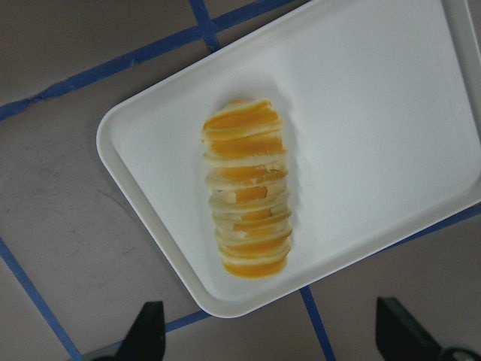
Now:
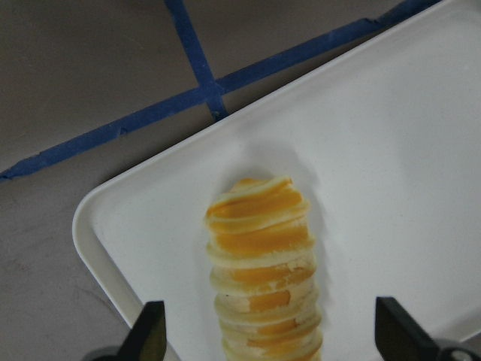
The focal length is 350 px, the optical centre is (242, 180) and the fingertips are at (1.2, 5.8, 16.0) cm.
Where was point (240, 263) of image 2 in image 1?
[229, 163]
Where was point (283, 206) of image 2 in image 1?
[263, 120]
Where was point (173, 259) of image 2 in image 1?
[176, 168]
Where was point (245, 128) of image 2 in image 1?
[234, 59]
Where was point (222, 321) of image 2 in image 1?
[215, 213]
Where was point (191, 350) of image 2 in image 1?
[189, 244]
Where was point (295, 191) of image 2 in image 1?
[273, 111]
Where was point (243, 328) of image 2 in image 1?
[231, 216]
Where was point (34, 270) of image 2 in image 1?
[63, 176]
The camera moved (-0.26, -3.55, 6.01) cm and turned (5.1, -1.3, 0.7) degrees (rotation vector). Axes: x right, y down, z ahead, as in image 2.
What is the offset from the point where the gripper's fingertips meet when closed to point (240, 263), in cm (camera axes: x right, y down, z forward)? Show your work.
Same point in image 1: (229, 163)
Lens distortion: small
Corrected for the turn = (229, 163) rotated by (-5.1, 1.3, -0.7) degrees = (237, 194)
Disparity in y = 194 - 263 = -69 px
Pixels from centre = 194 - 180 = 14 px
Depth = (focal length × move down - pixels from centre × move ahead) / disparity = (350 × (-3.55) - 14 × 6.01) / (-69) = (-1242.5 - 84.14) / (-69) = -1326.64 / (-69) = 19.2 cm
Right of the camera = (x - centre x) × depth / focal length = (240 - 242) × 19.2 / 350 = -0.1 cm
Down from the camera = (y - centre y) × depth / focal length = (263 - 180) × 19.2 / 350 = 4.6 cm
From the fingertips = (right, down, depth) - fingertips = (-0.1, 4.6, 19.2) - (1.2, 5.8, 16.0) = (-1.3, -1.2, 3.2) cm
Would closing now pinch that exact spot? no
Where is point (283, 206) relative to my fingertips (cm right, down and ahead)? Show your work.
Same point in image 1: (263, 120)
Lens distortion: small
Corrected for the turn = (263, 120) rotated by (-5.1, 1.3, -0.7) degrees = (270, 151)
Disparity in y = 151 - 206 = -55 px
Pixels from centre = 151 - 180 = -29 px
Depth = (focal length × move down - pixels from centre × move ahead) / disparity = (350 × (-3.55) - (-29) × 6.01) / (-55) = (-1242.5 - (-174.29)) / (-55) = -1068.21 / (-55) = 19.4 cm
Right of the camera = (x - centre x) × depth / focal length = (283 - 242) × 19.4 / 350 = 2.3 cm
Down from the camera = (y - centre y) × depth / focal length = (206 - 180) × 19.4 / 350 = 1.4 cm
From the fingertips = (right, down, depth) - fingertips = (2.3, 1.4, 19.4) - (1.2, 5.8, 16.0) = (1.1, -4.4, 3.4) cm
Would closing now pinch that exact spot? no
